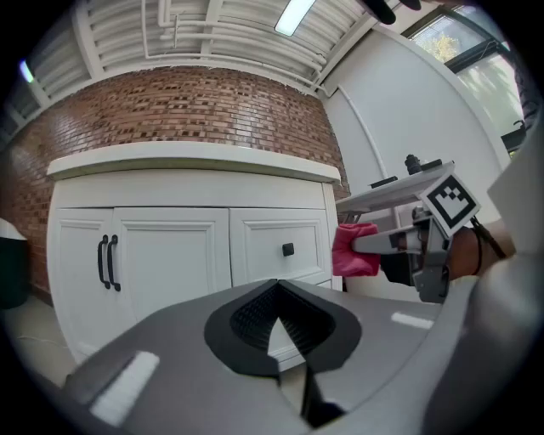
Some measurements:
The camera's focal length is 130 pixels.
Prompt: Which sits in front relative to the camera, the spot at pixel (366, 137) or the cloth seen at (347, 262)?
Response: cloth seen at (347, 262)

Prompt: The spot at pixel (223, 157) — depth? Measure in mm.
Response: 260

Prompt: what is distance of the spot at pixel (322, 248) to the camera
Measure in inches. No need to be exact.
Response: 14

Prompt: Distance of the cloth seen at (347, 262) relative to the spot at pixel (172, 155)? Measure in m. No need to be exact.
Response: 0.39

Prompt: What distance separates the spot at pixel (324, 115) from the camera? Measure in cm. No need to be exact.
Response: 138

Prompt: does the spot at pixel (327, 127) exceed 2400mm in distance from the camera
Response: No

